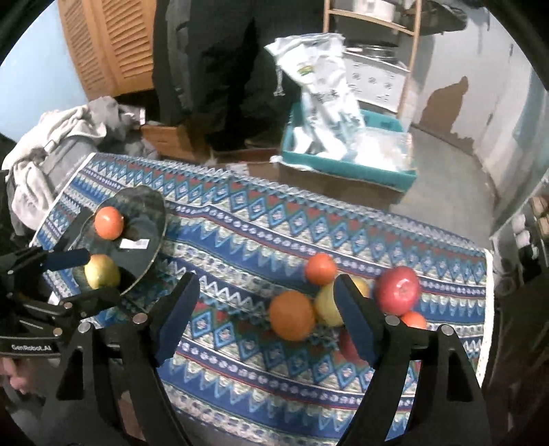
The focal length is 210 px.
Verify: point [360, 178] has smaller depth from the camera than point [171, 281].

Nope.

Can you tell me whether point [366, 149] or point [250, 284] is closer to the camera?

Point [250, 284].

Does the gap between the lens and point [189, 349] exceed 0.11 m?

Yep.

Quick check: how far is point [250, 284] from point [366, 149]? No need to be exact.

About 0.42 m.

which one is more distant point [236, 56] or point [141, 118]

Point [141, 118].

